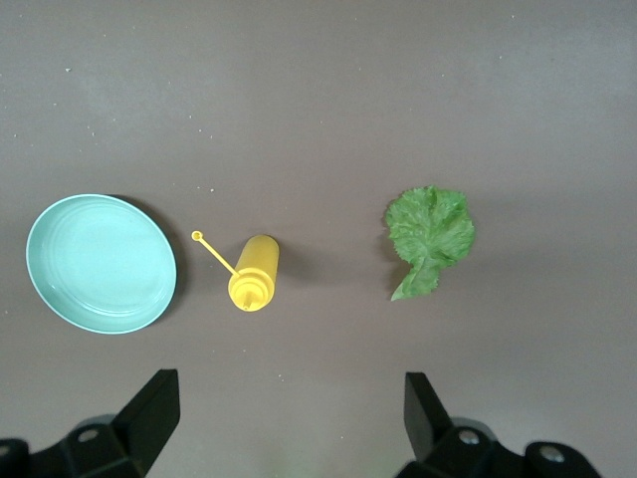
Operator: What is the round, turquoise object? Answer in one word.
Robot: Plate
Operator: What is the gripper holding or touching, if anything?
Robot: Nothing
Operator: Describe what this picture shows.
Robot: A turquoise plate, a yellow squeeze bottle and a green leaf lie spaced out on a plain grey surface, with two black gripper fingers at the bottom edge.
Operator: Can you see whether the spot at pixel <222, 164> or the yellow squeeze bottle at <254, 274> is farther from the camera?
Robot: spot at pixel <222, 164>
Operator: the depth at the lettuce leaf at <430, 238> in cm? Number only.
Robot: 51.6
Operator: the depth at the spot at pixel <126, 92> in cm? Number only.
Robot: 47.8
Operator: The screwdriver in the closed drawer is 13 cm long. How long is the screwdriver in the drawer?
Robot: The screwdriver is 13 cm long.
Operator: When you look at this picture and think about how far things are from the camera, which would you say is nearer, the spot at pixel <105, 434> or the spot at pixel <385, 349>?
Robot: spot at pixel <105, 434>
